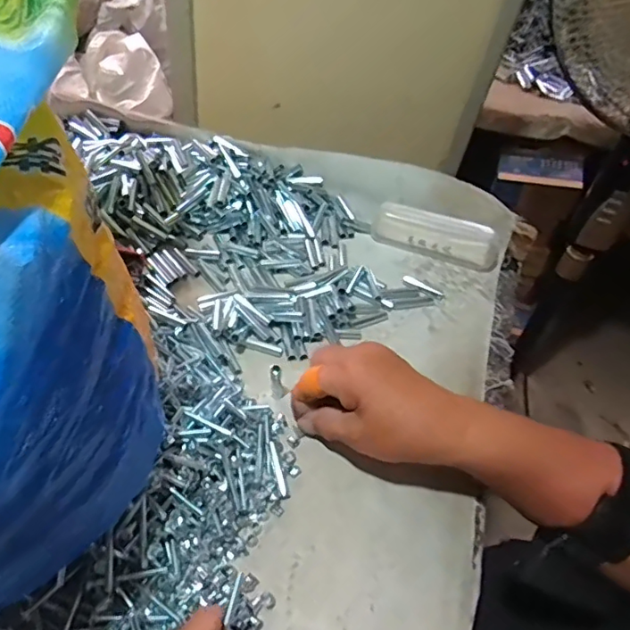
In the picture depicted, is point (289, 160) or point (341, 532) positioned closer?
point (341, 532)

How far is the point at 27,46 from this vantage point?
8.34 inches

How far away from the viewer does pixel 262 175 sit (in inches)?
25.78

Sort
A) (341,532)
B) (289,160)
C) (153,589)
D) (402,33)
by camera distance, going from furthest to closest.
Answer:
(402,33)
(289,160)
(341,532)
(153,589)

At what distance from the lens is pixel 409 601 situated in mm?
386

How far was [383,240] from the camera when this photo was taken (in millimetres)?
656

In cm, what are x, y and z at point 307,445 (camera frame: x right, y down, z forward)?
(-0.8, 11.5, 46.3)

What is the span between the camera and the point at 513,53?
58.86 inches

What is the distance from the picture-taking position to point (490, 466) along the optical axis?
1.289 ft

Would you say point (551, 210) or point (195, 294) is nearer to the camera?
point (195, 294)

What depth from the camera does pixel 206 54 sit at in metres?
0.871

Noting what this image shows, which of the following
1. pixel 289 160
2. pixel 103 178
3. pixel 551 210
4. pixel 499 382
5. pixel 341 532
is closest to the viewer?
pixel 341 532

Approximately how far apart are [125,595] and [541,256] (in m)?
1.271

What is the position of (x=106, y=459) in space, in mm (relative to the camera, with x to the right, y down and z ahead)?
(-116, 80, 283)

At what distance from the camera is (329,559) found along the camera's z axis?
402mm

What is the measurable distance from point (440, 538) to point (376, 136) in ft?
2.306

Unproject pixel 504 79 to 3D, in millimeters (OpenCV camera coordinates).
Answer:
(466, -586, 1371)

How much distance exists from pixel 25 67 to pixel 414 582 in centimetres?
40.2

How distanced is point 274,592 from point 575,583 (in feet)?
0.723

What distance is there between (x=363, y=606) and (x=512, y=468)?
0.146m

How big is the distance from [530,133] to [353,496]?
1154mm

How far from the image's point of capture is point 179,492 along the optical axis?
1.275ft
